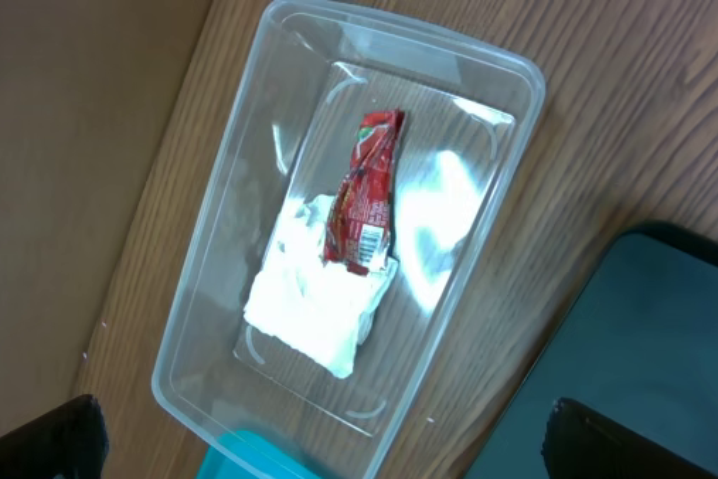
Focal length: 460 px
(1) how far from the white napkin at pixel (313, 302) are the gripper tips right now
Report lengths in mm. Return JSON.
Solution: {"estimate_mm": 295}
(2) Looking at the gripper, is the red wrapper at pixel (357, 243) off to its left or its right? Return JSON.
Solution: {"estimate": "right"}
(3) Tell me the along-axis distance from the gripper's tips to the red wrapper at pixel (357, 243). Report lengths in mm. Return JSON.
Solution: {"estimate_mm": 257}
